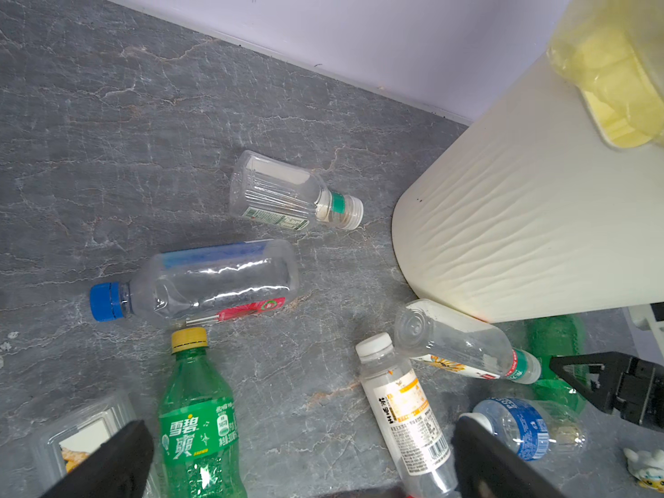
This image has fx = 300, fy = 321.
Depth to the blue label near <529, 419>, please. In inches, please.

13.6

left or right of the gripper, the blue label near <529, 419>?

right

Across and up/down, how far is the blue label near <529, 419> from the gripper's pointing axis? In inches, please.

right by 10.6, down by 8.4

